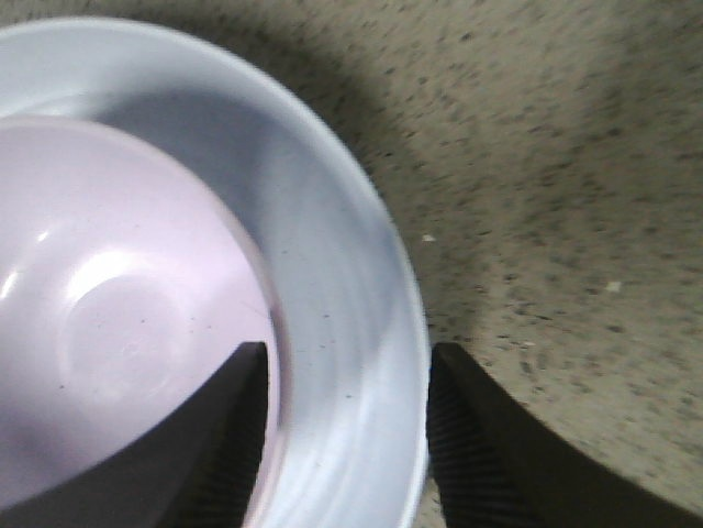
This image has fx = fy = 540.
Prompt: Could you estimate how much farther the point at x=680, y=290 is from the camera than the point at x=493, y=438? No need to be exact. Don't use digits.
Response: four inches

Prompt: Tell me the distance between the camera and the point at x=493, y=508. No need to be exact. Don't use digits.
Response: three inches

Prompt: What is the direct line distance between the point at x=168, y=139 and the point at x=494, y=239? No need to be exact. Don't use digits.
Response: four inches

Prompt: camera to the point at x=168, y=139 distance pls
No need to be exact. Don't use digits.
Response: seven inches

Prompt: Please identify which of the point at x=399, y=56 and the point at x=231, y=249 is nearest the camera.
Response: the point at x=231, y=249

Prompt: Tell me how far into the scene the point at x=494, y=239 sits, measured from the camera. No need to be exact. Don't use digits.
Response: seven inches

